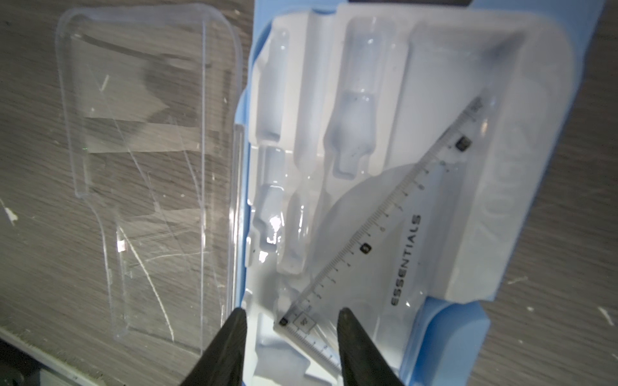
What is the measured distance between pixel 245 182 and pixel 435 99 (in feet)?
0.250

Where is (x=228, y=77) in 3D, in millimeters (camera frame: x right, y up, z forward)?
(-32, 50, 98)

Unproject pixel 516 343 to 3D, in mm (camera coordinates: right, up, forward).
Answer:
(97, -62, 96)

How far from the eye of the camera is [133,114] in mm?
113

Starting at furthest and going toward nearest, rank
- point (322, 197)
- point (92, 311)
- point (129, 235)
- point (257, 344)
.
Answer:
point (92, 311) → point (129, 235) → point (257, 344) → point (322, 197)

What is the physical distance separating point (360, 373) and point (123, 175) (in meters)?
0.145

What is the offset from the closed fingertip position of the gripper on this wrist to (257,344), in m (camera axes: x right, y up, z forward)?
(-0.021, -0.020, 0.013)

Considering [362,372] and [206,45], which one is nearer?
[362,372]

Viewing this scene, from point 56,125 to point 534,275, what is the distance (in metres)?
0.250

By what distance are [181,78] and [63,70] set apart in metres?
0.073

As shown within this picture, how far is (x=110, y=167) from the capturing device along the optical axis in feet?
0.407

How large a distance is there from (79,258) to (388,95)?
0.207 meters

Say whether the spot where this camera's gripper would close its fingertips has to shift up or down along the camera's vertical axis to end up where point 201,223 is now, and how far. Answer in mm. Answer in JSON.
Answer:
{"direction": "up", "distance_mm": 36}

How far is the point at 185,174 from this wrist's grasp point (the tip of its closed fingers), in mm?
87

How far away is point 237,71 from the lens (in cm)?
9.7

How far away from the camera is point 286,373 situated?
0.351ft

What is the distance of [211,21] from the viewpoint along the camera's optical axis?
95 mm

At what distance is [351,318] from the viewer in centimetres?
8.3

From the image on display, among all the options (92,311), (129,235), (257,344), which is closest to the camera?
(257,344)

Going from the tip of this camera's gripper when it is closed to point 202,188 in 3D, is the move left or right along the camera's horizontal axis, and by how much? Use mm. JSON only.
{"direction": "left", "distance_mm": 51}

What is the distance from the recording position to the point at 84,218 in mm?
137

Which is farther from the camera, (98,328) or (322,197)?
(98,328)

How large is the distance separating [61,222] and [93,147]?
0.198 feet

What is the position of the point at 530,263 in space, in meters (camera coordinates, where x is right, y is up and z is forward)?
(0.094, -0.026, 0.088)

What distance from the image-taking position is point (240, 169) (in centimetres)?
10.6

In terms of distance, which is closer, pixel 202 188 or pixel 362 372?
pixel 362 372

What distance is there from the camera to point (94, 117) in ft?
0.391
